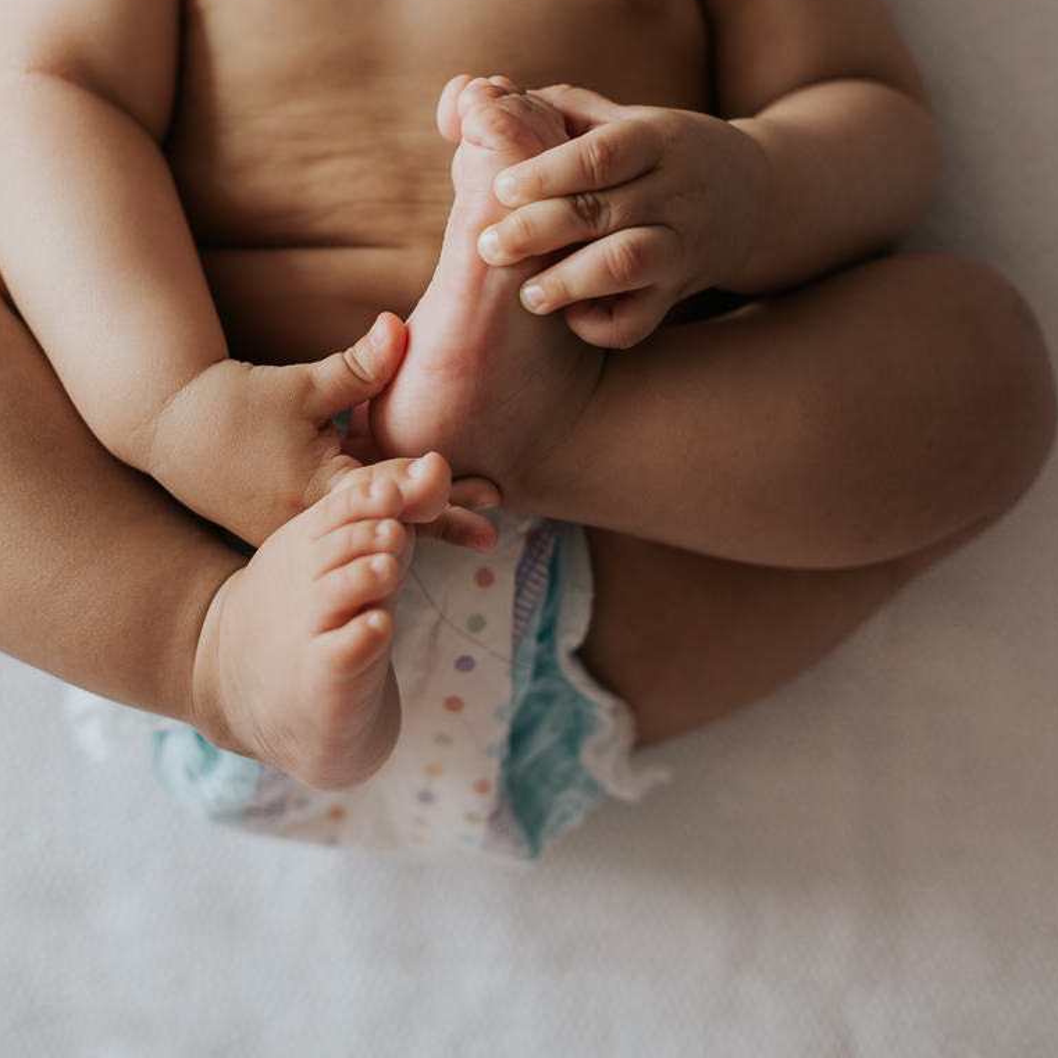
Query: Which is the closer of the two, pixel <120, 517> or pixel <1028, 808>?
Result: pixel <120, 517>
Query: What distance is there between the diaper @ <460, 716> and pixel <551, 587> (mm)? Number only.
Result: 44
Query: distance camera pixel <438, 605>
Measure in mm. Number only.
Result: 489
